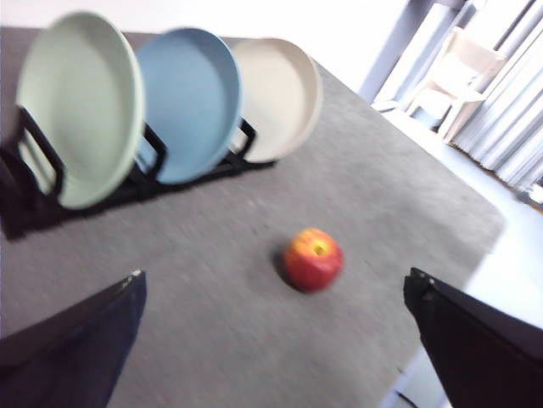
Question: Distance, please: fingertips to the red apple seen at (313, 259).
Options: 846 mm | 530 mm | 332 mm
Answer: 332 mm

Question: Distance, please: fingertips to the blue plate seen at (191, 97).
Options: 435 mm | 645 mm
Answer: 435 mm

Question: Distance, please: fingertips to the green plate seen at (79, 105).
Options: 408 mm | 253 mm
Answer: 408 mm

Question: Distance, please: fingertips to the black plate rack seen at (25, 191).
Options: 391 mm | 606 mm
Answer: 391 mm

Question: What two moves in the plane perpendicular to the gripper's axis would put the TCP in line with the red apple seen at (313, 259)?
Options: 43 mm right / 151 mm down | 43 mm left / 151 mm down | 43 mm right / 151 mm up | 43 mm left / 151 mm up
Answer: 43 mm right / 151 mm down

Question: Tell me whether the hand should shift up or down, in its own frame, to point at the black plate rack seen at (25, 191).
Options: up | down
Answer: down

